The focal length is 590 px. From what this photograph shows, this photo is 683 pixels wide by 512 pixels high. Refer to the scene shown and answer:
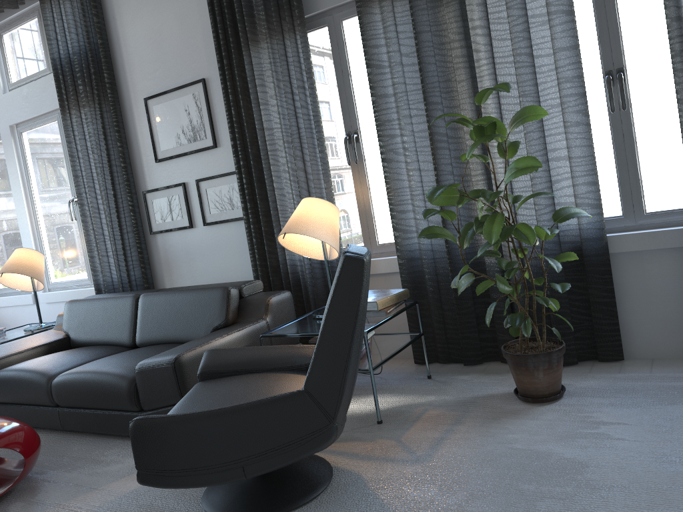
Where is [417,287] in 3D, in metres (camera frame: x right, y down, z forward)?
(0.42, 0.30, 3.25)

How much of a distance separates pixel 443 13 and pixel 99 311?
269cm

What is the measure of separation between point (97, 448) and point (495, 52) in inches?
106

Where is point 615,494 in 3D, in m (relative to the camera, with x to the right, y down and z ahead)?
(0.80, 0.76, 1.72)

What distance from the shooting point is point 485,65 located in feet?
9.47

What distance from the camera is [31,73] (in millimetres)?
4946

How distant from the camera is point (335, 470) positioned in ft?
7.16

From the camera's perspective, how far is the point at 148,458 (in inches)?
68.3

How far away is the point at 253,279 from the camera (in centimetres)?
396

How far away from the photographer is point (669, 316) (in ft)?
8.99

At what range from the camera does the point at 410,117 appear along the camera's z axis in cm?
313

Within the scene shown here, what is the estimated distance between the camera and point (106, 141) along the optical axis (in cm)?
435

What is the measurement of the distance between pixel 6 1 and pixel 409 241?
380 cm

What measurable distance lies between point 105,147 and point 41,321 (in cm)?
138

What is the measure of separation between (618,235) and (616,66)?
0.79 metres

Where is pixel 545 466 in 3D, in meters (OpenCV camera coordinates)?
(0.67, 0.77, 1.95)

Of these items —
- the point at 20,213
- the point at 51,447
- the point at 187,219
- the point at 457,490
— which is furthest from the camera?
the point at 20,213

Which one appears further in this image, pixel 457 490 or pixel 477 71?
pixel 477 71

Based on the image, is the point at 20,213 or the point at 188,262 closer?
the point at 188,262

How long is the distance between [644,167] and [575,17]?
0.77m

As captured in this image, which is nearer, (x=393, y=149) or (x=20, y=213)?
(x=393, y=149)

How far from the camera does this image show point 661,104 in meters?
2.70

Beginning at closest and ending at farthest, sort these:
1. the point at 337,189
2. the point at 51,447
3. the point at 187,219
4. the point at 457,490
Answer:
the point at 457,490 < the point at 51,447 < the point at 337,189 < the point at 187,219
